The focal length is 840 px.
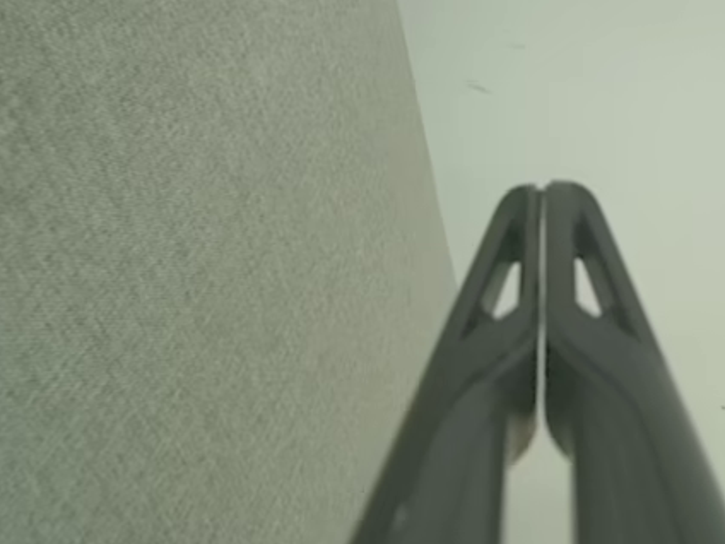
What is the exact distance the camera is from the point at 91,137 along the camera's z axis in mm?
223

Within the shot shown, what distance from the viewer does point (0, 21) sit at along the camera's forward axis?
194mm

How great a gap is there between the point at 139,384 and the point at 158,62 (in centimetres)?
9.0

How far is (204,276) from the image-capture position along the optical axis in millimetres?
274

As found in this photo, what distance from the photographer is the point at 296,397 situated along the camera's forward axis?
1.095 feet

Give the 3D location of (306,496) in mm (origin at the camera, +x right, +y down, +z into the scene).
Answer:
(-20, 87, 345)

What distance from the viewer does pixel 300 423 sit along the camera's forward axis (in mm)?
337

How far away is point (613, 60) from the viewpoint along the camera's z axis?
58.4 cm

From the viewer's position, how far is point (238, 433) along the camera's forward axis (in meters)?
0.295

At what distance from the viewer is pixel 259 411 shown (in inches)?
12.11

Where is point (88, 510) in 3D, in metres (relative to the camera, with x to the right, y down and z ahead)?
(-0.066, 0.058, 0.228)

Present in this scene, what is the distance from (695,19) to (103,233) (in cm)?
47.4

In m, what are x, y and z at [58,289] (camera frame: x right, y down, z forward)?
(-0.070, 0.003, 0.214)

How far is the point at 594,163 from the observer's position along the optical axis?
0.638 m

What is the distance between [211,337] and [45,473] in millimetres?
74
